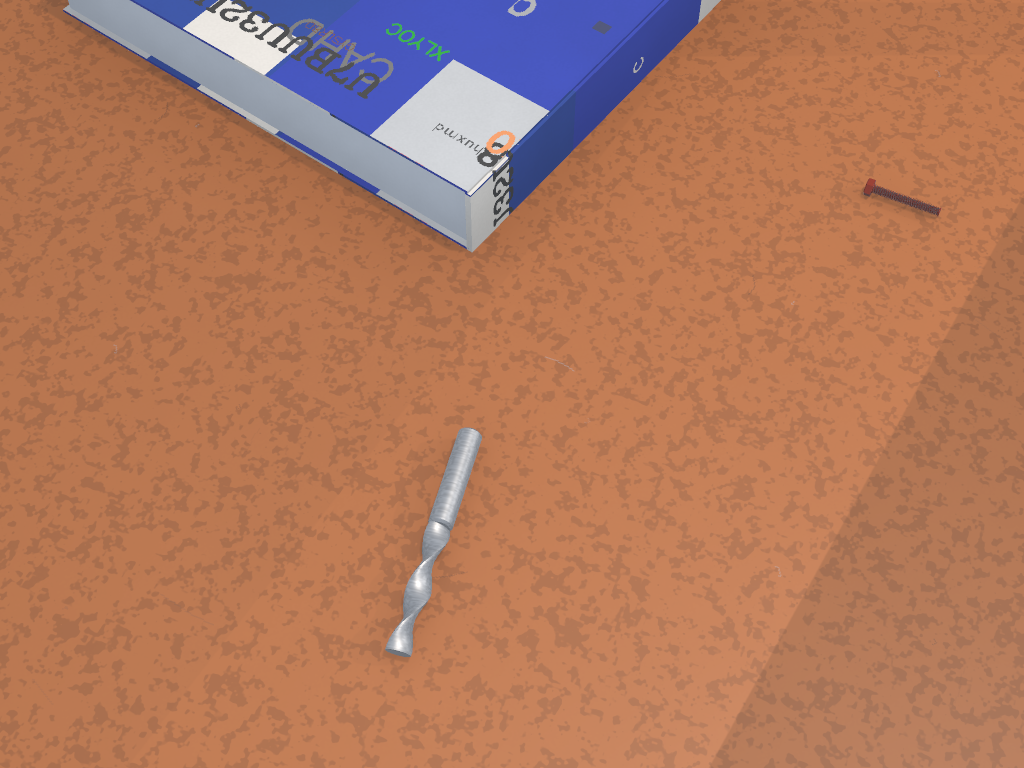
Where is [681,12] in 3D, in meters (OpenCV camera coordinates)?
(0.053, -0.116, 0.471)

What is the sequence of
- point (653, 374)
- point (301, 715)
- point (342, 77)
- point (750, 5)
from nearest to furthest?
point (301, 715) < point (653, 374) < point (342, 77) < point (750, 5)

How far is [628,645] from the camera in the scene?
36.4cm

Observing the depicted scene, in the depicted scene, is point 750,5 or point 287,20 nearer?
point 287,20

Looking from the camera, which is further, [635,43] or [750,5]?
[750,5]

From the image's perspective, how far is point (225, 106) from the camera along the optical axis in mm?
466

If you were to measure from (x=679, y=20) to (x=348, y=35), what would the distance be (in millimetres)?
105

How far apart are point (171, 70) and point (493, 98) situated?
11.1 centimetres

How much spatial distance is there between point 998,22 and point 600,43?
14.0 cm

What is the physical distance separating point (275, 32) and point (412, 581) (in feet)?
0.587

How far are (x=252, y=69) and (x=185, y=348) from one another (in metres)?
0.087

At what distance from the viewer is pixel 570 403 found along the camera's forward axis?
1.325 ft

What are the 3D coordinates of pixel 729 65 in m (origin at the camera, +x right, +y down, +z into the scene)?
(0.069, -0.101, 0.477)

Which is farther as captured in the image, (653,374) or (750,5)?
(750,5)

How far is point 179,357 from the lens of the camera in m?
0.412

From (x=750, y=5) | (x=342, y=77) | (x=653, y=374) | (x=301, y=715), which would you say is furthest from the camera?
(x=750, y=5)

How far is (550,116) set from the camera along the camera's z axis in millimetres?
430

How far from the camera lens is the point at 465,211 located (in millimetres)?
420

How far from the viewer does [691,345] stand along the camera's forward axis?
0.415 meters

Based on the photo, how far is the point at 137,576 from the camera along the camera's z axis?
37.4 centimetres

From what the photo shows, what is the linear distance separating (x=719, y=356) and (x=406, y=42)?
0.133 meters

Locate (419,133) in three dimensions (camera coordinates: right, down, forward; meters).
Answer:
(-0.026, -0.071, 0.425)

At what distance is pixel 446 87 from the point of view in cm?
43.5
